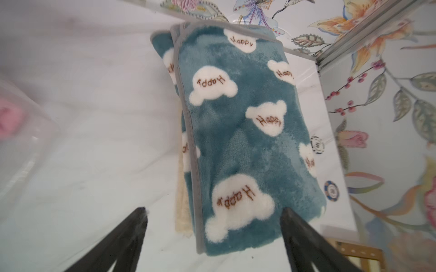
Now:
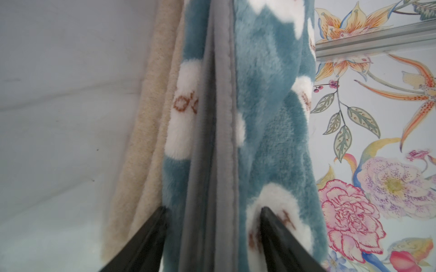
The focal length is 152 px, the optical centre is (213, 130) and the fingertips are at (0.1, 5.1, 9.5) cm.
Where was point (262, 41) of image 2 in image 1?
[206, 112]
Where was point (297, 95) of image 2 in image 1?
[252, 119]
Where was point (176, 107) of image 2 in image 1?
[183, 151]
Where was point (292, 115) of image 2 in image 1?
[246, 133]
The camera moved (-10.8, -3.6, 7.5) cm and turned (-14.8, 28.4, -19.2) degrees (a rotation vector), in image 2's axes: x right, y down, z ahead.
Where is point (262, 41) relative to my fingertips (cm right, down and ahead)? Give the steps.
Match in image 1: (206, 112)
Lens distortion: small
Without the rotation = (206, 112) rotated by (14.8, -28.4, 19.2) degrees = (135, 47)
Disparity in x = 135 - 262 = -127 px
Pixels from centre = 135 - 213 = -78 px
Depth = (focal length * move right - pixels from centre * move ahead) / disparity = (152 * (-10.8) - (-78) * 7.5) / (-127) = (-1641.6 - (-585)) / (-127) = -1056.6 / (-127) = 8.3 cm
Right of the camera ~ 2.7 cm
Down from the camera ~ -4.6 cm
From the fingertips = (right, down, depth) - fingertips = (2.7, -4.6, 8.3) - (0.1, 5.1, 9.5) = (2.6, -9.7, -1.2) cm
Would closing now pinch that exact spot? no
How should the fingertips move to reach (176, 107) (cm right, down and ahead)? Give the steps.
Match in image 1: (183, 151)
Lens distortion: small
Without the rotation = (183, 151) rotated by (14.8, -28.4, 19.2) degrees = (88, 82)
Disparity in x = 88 - 176 = -88 px
Pixels from centre = 88 - 213 = -125 px
Depth = (focal length * move right - pixels from centre * move ahead) / disparity = (152 * (-10.8) - (-125) * 7.5) / (-88) = (-1641.6 - (-937.5)) / (-88) = -704.1 / (-88) = 8.0 cm
Right of the camera = (x - centre x) * depth / focal length = (176 - 213) * 8.0 / 152 = -1.9 cm
Down from the camera = (y - centre y) * depth / focal length = (107 - 130) * 8.0 / 152 = -1.2 cm
From the fingertips = (right, down, depth) - fingertips = (-1.9, -1.2, 8.0) - (0.1, 5.1, 9.5) = (-2.0, -6.3, -1.5) cm
Would closing now pinch that exact spot? no
